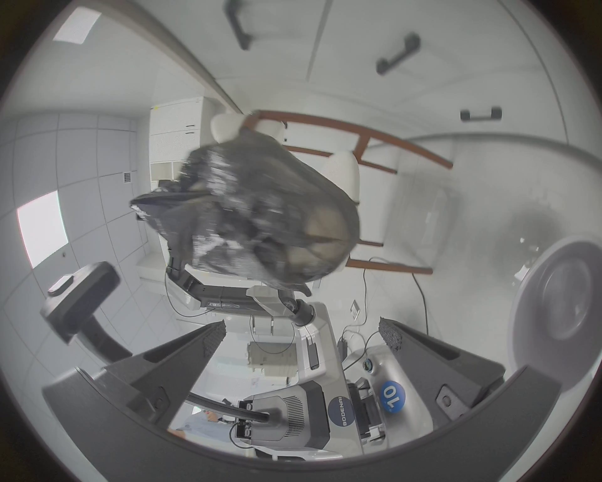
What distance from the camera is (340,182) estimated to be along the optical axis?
0.436 metres

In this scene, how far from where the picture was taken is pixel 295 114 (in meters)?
0.349

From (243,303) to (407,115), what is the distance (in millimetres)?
717

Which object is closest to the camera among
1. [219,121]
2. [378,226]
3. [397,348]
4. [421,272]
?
[397,348]

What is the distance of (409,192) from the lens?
68.0cm

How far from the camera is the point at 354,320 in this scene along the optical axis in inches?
42.40

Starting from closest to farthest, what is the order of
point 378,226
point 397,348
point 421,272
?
point 397,348 → point 421,272 → point 378,226

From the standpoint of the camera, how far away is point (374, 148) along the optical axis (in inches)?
38.88

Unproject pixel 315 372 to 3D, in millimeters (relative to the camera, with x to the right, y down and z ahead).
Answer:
(39, 379, 389)

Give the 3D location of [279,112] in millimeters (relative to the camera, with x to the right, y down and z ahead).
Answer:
(-55, -324, 342)

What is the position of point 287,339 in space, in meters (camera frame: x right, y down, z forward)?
(-0.268, 1.887, 2.853)

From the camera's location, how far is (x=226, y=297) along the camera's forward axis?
1.440 feet

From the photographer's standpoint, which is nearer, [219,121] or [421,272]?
[219,121]

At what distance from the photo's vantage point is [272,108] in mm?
464

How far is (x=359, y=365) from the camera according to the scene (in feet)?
1.620

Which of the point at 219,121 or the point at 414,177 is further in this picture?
the point at 414,177

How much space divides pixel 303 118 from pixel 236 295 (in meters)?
0.523

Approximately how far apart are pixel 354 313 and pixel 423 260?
706 millimetres

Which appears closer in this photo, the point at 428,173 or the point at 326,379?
the point at 326,379

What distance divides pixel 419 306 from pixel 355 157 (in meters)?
0.624

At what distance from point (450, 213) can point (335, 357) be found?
2.044 feet

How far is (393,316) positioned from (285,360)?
2.983 metres

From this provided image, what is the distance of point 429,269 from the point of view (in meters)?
0.523
